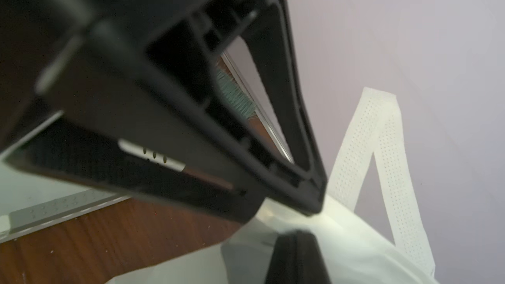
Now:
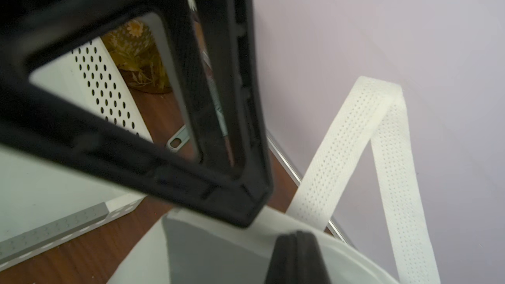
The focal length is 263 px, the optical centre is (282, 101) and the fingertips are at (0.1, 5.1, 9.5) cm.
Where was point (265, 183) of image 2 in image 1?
[321, 176]
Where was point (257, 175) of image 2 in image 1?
[316, 170]
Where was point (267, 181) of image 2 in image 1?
[322, 175]
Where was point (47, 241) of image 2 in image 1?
[68, 212]
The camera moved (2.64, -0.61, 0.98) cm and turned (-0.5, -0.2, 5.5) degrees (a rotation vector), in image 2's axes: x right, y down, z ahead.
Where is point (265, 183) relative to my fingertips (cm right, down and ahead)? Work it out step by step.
Same point in image 1: (321, 176)
Lens distortion: small
With the camera's turn undone = (321, 176) rotated by (0.5, 0.2, -5.5) degrees = (329, 169)
Disparity in x = 329 - 265 = 64 px
Pixels from centre = 329 - 282 = 47 px
Depth = (focal length × move right - pixels from centre × move ahead) / disparity = (263 × 2.64 - 47 × 0.98) / 64 = (694.32 - 46.06) / 64 = 648.26 / 64 = 10.1 cm
Right of the camera ≈ -0.7 cm
Down from the camera ≈ 2.9 cm
Offset = (right, down, depth) - fingertips = (-0.7, 2.9, 10.1) - (0.1, 5.1, 9.5) = (-0.8, -2.2, 0.6) cm
Is that point where the fingertips would close? maybe
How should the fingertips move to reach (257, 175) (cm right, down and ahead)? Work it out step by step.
Same point in image 1: (316, 170)
Lens distortion: small
With the camera's turn undone = (316, 170) rotated by (0.5, 0.2, -5.5) degrees = (323, 164)
Disparity in x = 323 - 257 = 66 px
Pixels from centre = 323 - 282 = 41 px
Depth = (focal length × move right - pixels from centre × move ahead) / disparity = (263 × 2.64 - 41 × 0.98) / 66 = (694.32 - 40.18) / 66 = 654.14 / 66 = 9.9 cm
Right of the camera ≈ -0.9 cm
Down from the camera ≈ 2.6 cm
Offset = (right, down, depth) - fingertips = (-0.9, 2.6, 9.9) - (0.1, 5.1, 9.5) = (-1.0, -2.5, 0.4) cm
Is that point where the fingertips would close? no
